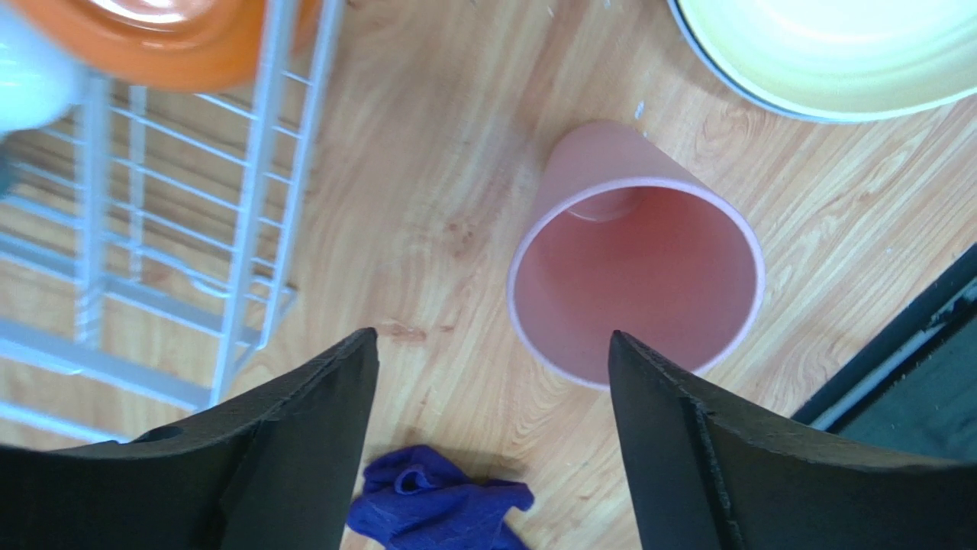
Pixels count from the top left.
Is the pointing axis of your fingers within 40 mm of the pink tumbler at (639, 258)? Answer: No.
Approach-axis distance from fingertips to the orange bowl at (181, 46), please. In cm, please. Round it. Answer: About 8 cm.
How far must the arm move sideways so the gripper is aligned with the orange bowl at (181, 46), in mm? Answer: Left by 101 mm.
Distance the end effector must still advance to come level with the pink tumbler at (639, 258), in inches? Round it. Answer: About 4 in.
